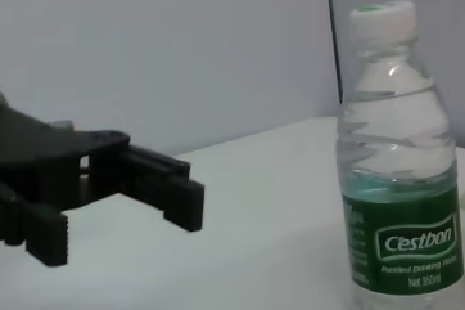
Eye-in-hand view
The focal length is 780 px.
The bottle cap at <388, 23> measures two centimetres across.
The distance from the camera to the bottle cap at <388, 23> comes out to thirty-nine centimetres.
